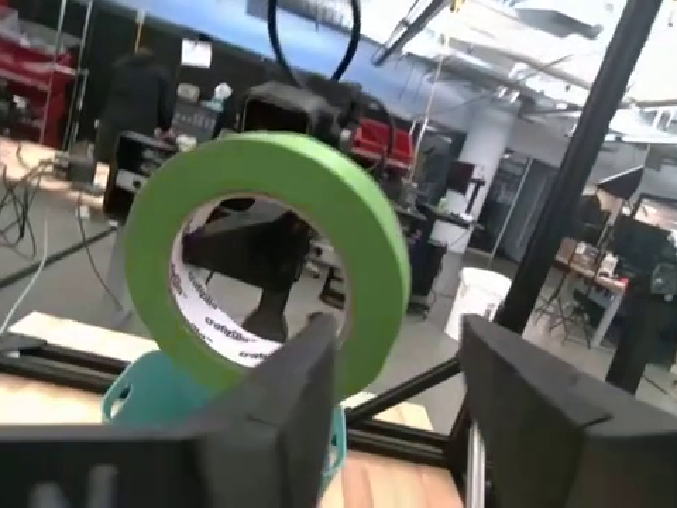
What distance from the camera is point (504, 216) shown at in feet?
15.213

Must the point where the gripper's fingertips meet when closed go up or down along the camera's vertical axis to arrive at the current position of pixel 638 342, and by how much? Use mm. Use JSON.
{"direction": "down", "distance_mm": 130}

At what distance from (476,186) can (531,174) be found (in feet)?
3.309

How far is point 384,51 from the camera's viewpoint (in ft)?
14.975

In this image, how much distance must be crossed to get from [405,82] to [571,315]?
3.046 m

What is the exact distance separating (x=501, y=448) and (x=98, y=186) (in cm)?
220.4

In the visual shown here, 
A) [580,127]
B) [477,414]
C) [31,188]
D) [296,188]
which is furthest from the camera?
[31,188]

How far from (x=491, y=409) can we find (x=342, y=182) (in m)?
0.101

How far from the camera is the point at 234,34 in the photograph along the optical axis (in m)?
4.465

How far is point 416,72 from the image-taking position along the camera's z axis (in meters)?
4.661

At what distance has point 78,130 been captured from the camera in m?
4.342

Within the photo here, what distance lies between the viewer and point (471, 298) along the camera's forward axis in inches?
139.77

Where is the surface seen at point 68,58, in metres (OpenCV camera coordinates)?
(-2.442, -1.770, 4.238)

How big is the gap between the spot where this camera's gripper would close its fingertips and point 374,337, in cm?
7.2

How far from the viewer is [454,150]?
4763 millimetres

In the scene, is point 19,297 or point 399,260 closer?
point 399,260

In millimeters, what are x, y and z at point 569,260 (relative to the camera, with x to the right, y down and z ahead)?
(2497, 68, 4806)

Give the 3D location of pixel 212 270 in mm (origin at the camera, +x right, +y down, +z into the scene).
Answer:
(-60, 8, 223)

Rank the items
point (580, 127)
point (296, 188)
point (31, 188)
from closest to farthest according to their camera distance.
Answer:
point (296, 188) < point (580, 127) < point (31, 188)

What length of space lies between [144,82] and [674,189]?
5007 mm

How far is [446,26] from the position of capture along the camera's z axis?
4421mm

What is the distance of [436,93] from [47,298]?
3.850 m

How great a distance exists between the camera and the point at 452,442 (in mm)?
762

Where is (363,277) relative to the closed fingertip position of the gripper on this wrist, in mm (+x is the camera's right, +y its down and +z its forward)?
(-6, -11, 65)

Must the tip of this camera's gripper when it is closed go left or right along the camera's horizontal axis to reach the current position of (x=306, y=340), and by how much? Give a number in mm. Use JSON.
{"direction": "left", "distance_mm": 22}

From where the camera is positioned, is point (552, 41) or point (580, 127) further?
point (552, 41)
